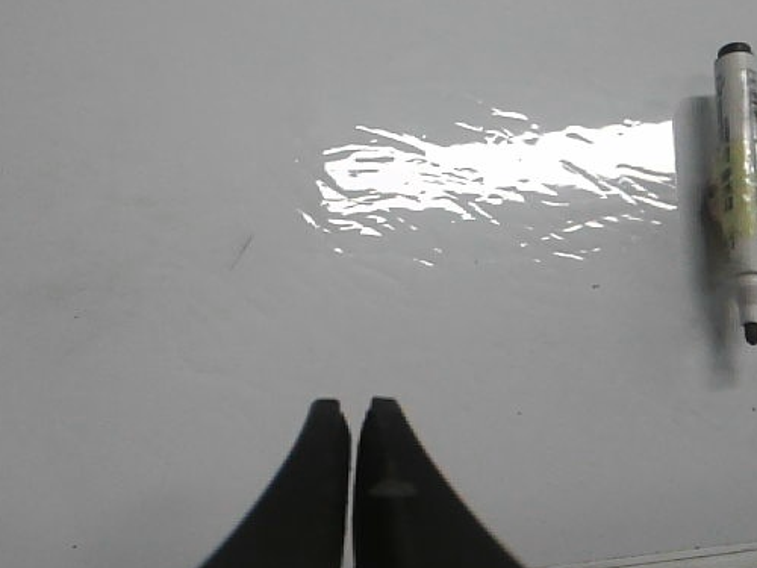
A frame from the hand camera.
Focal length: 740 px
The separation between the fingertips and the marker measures 22.6 cm.
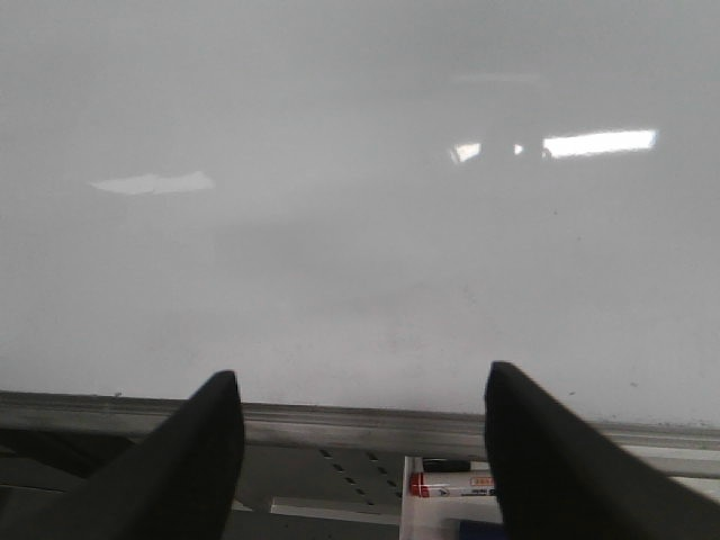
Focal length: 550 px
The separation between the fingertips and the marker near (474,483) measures 27.5 cm.
